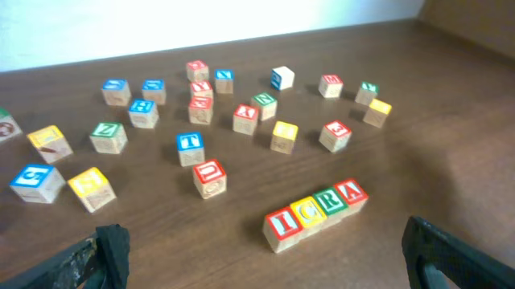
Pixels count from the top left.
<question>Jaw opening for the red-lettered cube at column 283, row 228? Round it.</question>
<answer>0.04 metres</answer>
